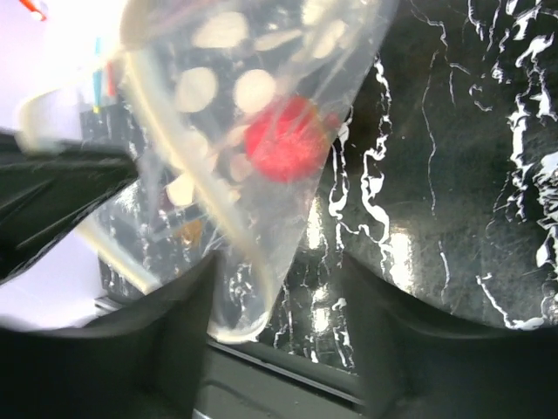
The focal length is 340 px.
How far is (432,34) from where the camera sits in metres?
0.272

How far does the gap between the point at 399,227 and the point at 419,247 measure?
25mm

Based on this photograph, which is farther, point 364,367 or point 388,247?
point 388,247

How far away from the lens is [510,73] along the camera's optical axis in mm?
242

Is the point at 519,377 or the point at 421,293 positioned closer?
the point at 519,377

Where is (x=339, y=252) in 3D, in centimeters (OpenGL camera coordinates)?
(5.9, -4.1, -35.6)

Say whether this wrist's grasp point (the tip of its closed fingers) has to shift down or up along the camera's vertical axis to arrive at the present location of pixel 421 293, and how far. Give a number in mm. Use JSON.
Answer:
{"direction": "down", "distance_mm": 53}

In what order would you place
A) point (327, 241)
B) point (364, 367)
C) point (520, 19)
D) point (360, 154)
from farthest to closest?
1. point (327, 241)
2. point (360, 154)
3. point (520, 19)
4. point (364, 367)

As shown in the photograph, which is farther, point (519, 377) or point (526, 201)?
point (526, 201)

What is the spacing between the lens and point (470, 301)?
0.278 meters

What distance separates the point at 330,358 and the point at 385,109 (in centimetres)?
26.9

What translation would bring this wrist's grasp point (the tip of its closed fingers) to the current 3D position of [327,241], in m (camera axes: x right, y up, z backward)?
(0.050, -0.010, -0.216)

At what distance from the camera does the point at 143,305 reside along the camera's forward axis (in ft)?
0.287

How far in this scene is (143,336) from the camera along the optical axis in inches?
2.60

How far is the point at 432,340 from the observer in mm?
57

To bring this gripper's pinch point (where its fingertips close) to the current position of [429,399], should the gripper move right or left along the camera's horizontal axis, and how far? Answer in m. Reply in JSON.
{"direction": "right", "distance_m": 0.029}

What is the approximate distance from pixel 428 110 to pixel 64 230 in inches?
10.71

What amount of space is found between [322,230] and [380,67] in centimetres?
16.8

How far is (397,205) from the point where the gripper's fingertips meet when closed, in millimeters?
193

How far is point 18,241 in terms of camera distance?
6.28 inches

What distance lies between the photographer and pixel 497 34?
0.244 m

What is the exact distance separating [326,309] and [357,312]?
10.80 inches

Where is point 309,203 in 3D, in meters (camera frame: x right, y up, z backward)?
(0.029, 0.010, -0.374)

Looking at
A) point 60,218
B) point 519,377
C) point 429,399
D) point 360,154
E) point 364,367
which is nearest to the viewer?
point 519,377

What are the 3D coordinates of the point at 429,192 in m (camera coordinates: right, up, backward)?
(0.125, 0.018, -0.289)

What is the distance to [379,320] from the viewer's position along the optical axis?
0.086 m

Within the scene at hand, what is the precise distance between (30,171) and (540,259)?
0.314 m
